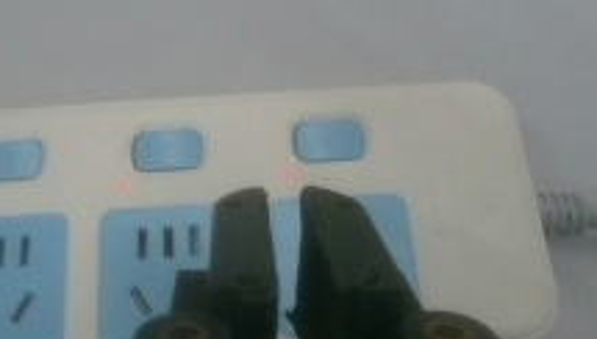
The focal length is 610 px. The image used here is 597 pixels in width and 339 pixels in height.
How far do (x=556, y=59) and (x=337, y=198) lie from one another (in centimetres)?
14.2

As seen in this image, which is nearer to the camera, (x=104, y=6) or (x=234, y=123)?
(x=234, y=123)

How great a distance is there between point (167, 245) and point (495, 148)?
0.288 ft

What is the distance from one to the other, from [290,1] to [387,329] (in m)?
0.157

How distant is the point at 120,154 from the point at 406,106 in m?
0.077

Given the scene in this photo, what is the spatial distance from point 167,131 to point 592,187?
0.427ft

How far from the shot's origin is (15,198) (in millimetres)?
147

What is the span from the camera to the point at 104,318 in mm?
137

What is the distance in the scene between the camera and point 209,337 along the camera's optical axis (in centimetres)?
6.9

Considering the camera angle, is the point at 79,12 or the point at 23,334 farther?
the point at 79,12

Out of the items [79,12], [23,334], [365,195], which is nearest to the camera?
[23,334]

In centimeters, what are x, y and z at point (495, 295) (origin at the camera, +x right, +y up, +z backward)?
(4.6, -3.0, -14.8)

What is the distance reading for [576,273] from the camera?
0.183m

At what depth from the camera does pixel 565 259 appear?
0.605ft

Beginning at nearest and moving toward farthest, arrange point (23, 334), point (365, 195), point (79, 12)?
point (23, 334), point (365, 195), point (79, 12)

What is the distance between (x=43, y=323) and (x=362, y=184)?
0.279 ft

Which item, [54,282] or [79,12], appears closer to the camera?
[54,282]

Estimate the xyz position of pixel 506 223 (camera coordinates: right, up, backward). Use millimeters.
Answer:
(51, -14, -155)

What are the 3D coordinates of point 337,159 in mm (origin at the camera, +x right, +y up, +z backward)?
(10, 2, -158)

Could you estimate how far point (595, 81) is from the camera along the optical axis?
20.9 cm

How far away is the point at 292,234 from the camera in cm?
14.9

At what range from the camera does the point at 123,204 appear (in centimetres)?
14.8

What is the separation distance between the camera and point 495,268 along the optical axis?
15.1cm
